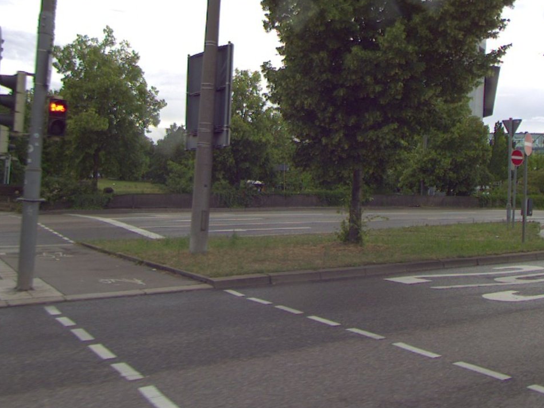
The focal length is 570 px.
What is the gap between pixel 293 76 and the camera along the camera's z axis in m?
12.5

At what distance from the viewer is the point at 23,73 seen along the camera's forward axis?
7956mm

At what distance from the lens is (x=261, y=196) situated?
35.4 meters

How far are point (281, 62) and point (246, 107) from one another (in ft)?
74.2

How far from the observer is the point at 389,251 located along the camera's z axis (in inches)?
478

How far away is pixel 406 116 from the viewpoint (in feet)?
44.3

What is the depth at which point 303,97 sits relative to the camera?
40.7 feet

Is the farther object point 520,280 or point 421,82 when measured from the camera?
point 421,82

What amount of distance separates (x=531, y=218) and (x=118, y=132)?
20.8 m

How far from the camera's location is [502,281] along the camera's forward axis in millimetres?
9446

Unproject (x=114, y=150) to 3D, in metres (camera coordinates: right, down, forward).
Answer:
(-8.82, -2.85, 31.17)

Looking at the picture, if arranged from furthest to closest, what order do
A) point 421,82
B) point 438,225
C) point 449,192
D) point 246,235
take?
point 449,192
point 438,225
point 246,235
point 421,82

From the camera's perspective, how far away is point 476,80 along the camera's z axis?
1256 cm

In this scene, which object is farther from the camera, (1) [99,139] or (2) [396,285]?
(1) [99,139]

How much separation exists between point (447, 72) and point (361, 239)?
15.0 ft

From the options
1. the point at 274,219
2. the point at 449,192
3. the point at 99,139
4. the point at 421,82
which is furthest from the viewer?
the point at 449,192

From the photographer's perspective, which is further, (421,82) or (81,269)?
(421,82)

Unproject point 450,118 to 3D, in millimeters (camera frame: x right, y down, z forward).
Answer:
(4084, -1891, 13055)

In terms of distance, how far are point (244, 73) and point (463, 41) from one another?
26379 mm

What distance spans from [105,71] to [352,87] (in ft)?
62.3

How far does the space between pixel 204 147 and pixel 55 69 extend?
21905 mm

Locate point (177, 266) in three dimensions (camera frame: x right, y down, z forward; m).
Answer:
(-1.69, 1.05, 10.03)

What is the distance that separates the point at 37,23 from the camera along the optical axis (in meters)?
7.93
